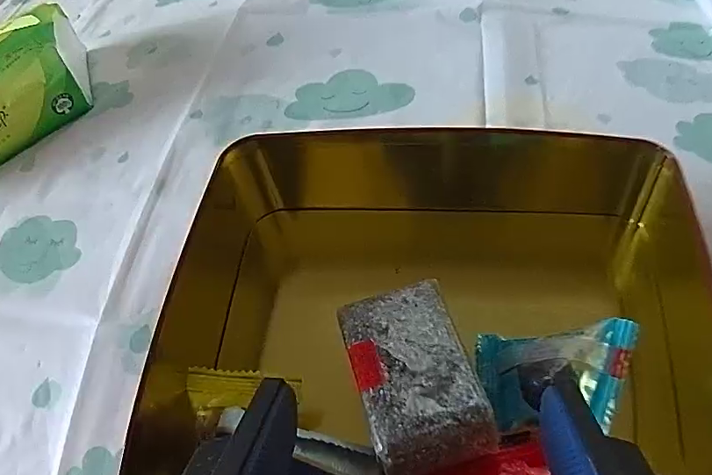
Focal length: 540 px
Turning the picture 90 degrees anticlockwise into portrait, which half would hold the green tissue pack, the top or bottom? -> bottom
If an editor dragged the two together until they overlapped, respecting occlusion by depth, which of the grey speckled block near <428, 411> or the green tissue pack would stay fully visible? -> the grey speckled block
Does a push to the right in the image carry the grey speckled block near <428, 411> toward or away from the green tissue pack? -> away from
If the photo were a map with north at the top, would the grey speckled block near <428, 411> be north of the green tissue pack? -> no
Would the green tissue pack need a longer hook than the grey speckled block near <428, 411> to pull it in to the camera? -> yes
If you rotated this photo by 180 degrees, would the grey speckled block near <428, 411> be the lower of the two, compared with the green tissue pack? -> no
